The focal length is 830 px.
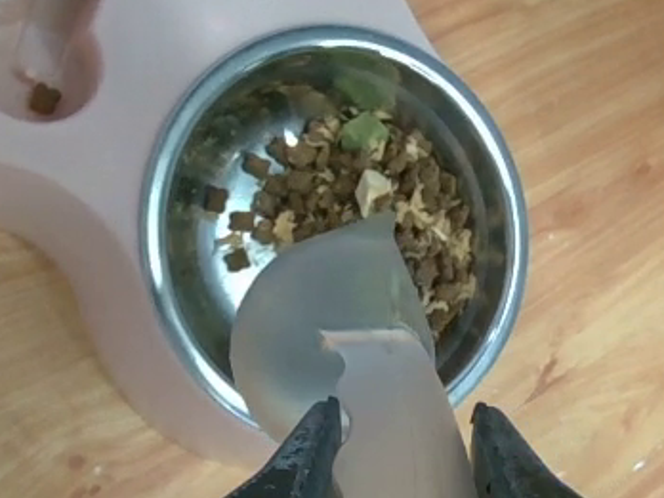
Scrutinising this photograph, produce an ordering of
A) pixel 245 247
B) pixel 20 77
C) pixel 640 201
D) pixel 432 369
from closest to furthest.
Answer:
pixel 432 369
pixel 20 77
pixel 245 247
pixel 640 201

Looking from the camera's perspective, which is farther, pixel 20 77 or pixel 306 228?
pixel 306 228

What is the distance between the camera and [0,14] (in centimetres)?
23.5

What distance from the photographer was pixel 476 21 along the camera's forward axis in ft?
1.148

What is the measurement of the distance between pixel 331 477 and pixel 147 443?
19.3cm

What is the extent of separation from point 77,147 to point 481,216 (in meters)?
0.140

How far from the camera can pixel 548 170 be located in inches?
14.21

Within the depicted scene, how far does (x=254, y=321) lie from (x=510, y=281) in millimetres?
127

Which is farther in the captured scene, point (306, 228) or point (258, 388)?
point (306, 228)

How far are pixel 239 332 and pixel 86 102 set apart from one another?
86 mm

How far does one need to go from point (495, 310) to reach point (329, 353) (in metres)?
0.135

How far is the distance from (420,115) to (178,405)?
0.129 metres

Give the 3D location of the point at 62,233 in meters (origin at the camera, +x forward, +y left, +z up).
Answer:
(0.256, 0.079, 0.004)

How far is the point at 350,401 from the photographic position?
0.142 m

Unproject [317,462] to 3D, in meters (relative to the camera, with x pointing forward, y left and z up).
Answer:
(0.112, 0.002, -0.030)

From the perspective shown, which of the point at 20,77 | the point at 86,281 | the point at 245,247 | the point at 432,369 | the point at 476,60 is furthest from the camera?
the point at 476,60

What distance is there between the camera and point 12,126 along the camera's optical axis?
231mm

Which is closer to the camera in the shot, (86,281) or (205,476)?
(86,281)

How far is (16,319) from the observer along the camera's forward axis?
27.7 centimetres

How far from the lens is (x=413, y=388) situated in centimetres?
14.7

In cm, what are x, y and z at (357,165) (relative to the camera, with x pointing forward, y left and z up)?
(29.6, -1.0, 2.9)

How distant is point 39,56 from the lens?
0.243 metres

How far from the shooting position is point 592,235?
0.369 metres
